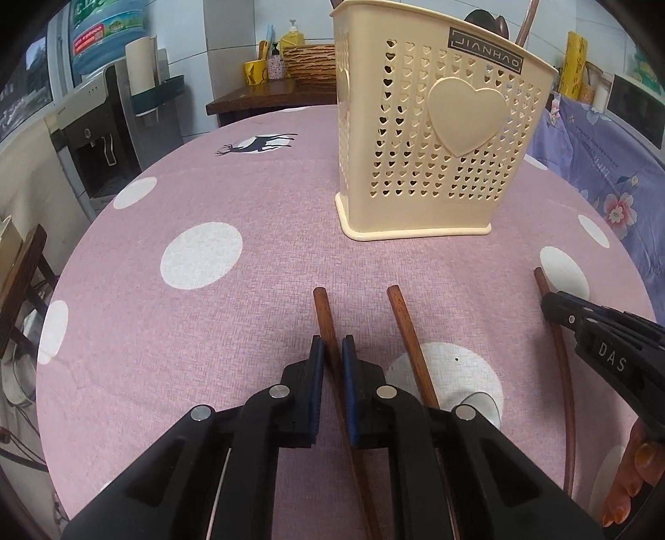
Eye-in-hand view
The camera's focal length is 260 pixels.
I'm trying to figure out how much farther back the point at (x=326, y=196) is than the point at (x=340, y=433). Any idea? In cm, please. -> 11.2 cm
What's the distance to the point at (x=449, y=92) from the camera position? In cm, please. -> 9.6 cm
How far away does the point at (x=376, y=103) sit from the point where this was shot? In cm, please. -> 10.3 cm
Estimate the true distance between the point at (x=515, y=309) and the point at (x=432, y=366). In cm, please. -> 8.1 cm
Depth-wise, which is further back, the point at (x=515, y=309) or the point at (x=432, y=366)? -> The point at (x=515, y=309)
